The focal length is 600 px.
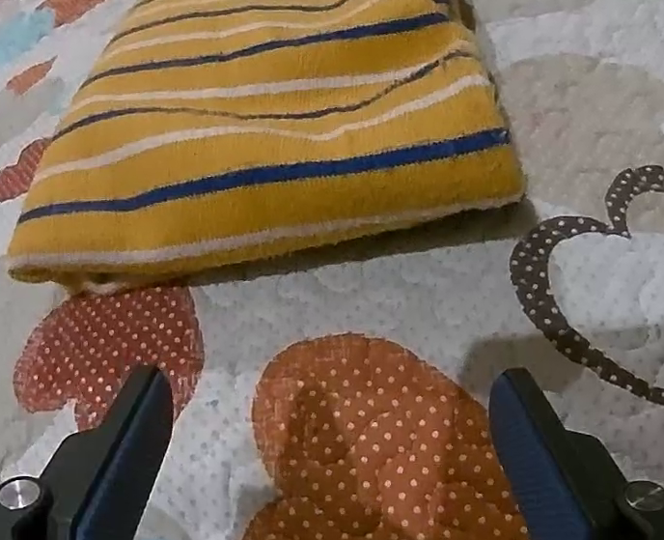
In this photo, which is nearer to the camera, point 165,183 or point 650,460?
point 650,460

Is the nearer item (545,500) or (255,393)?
(545,500)

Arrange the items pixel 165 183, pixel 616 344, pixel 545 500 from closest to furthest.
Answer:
pixel 545 500, pixel 616 344, pixel 165 183

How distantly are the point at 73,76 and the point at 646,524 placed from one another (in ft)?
1.58

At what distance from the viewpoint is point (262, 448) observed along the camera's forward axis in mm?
187

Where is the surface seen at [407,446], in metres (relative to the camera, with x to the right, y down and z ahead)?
(0.023, 0.055, 0.178)

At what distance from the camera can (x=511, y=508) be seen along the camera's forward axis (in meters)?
0.16

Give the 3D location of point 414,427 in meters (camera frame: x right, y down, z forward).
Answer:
(0.026, 0.049, 0.181)

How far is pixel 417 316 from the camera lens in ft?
0.68

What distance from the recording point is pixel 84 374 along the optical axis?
0.726ft

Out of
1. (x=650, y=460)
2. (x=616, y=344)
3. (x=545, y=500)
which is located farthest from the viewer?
(x=616, y=344)

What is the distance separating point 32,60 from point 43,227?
0.36 meters

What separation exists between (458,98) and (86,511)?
0.16 meters

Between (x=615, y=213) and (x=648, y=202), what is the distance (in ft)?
0.05

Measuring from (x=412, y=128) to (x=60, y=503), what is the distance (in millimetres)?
151

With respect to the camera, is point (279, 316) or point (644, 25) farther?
point (644, 25)

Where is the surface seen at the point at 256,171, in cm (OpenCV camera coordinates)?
(-2.5, -3.3, 19.6)

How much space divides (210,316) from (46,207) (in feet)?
0.27

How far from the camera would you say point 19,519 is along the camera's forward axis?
0.07m

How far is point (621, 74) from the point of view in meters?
0.27

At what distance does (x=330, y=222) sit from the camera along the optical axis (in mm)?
197

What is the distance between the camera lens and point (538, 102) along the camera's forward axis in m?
0.27

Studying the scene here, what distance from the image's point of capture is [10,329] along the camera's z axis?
0.25 metres
